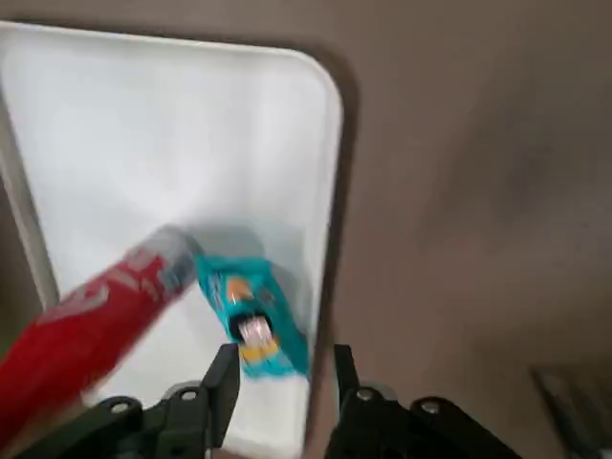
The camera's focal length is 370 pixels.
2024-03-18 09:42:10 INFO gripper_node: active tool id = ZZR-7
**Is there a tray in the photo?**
Yes, there is.

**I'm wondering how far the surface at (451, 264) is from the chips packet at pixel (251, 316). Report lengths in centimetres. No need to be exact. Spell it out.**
thirteen centimetres

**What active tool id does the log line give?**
ZZR-7

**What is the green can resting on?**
The can is red, and it's over a white tray.

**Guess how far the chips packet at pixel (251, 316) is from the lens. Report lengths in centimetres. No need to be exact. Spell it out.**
twenty-five centimetres

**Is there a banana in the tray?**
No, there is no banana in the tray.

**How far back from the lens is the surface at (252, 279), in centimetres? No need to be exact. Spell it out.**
twenty-five centimetres

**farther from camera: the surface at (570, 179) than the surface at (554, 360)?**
no

